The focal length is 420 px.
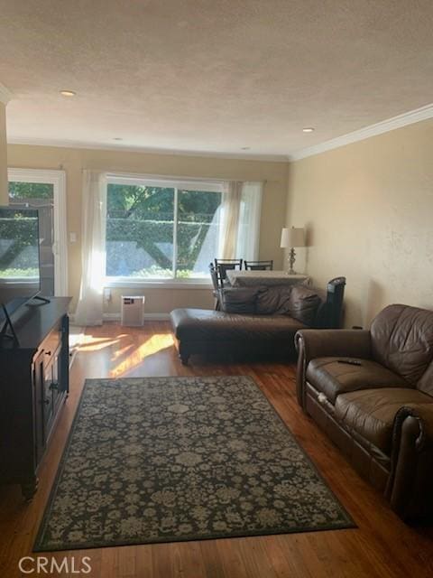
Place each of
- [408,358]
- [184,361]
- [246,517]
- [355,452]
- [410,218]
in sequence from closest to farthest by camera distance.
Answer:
[246,517], [355,452], [408,358], [410,218], [184,361]

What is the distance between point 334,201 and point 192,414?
10.1 ft

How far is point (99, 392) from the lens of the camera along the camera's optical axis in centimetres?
374

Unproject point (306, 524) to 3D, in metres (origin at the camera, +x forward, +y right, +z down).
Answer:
(2.17, 0.46, 1.21)

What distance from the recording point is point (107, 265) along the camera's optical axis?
636cm

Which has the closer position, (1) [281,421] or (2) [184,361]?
(1) [281,421]

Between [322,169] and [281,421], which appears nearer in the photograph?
[281,421]

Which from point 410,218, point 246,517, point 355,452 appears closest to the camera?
point 246,517

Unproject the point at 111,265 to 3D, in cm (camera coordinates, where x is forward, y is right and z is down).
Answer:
(636, -159, -35)

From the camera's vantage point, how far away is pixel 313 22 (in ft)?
6.72

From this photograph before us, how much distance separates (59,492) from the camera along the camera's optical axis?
2.34m

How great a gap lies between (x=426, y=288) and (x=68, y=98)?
3402mm

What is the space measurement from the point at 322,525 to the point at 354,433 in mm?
626

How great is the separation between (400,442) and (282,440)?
1011 millimetres

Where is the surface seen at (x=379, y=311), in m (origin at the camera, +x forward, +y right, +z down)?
(4.14, 1.60, 0.22)

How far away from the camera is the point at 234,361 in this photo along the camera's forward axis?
476 centimetres

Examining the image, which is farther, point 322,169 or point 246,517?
point 322,169

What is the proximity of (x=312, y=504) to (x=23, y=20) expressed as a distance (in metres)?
2.98

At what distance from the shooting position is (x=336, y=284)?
453 centimetres

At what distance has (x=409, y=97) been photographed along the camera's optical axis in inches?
124

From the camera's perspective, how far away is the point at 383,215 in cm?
405

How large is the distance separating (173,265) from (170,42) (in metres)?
4.34

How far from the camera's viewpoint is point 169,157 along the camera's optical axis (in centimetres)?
621
